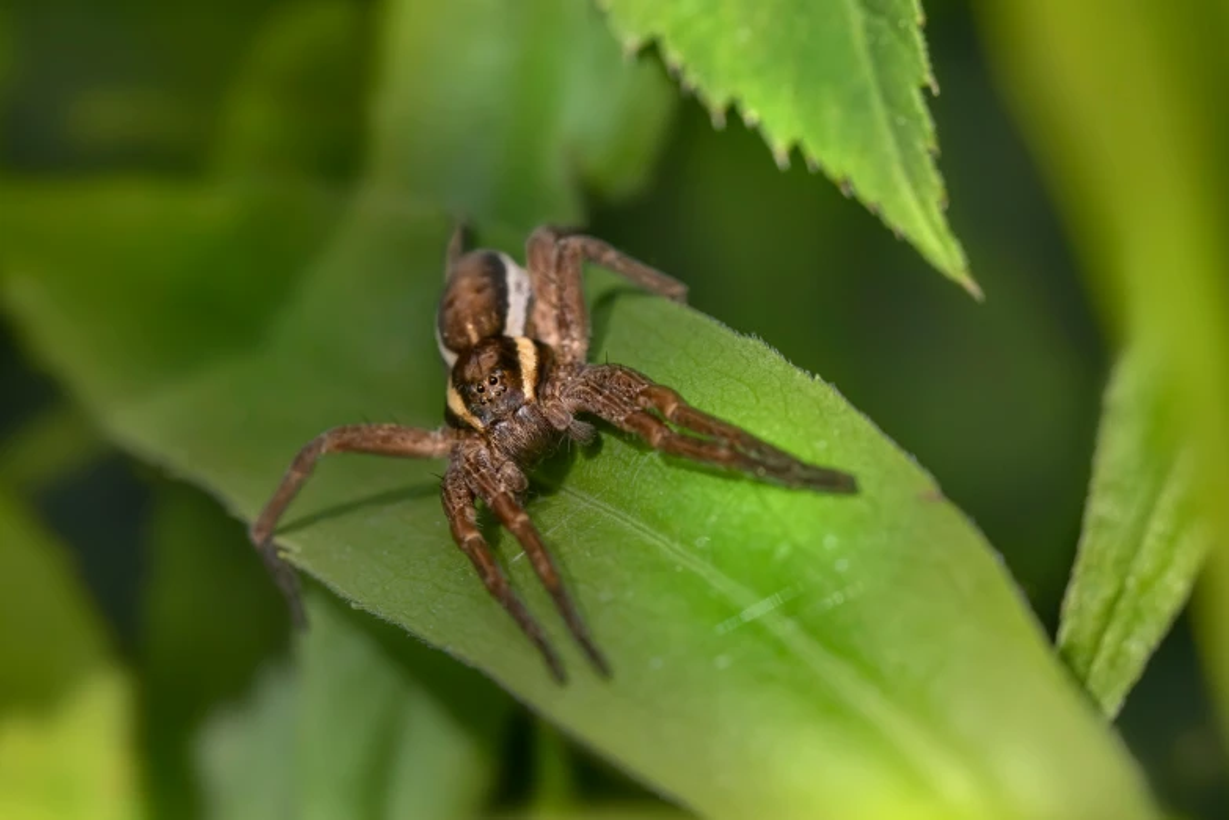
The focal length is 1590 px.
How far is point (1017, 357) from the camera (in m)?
0.10
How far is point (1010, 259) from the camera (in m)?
0.10
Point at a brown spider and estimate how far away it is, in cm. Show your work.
Pixel: (534, 412)
Edge pixels: (256, 520), (845, 473)
Apparent span = sqrt((845 - 256)^2 + (520 - 473)^2) = 591 px
True span: about 3.4 cm
Depth = focal length * true span / apparent span = 1590 * 3.4 / 591 = 9.1 cm
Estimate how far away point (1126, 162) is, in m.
0.06
